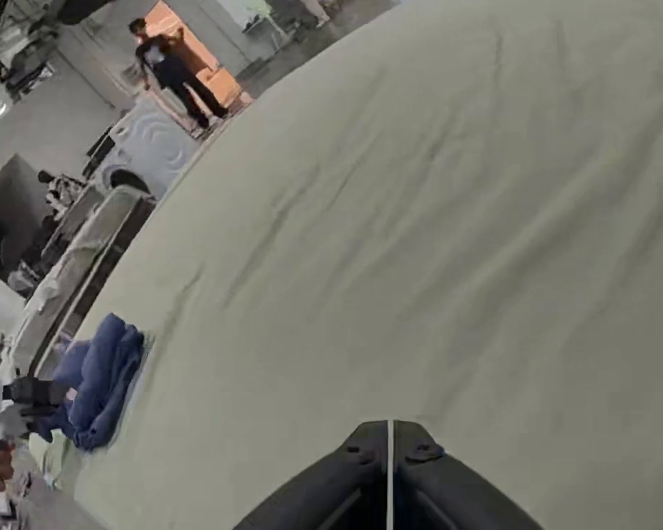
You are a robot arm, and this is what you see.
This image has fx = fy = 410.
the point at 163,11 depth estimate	609.7 cm
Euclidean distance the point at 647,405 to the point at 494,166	19.0 cm
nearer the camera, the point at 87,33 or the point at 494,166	The point at 494,166
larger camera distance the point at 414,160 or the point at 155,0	The point at 155,0
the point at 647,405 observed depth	11.3 cm
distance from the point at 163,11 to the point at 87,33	168.2 cm
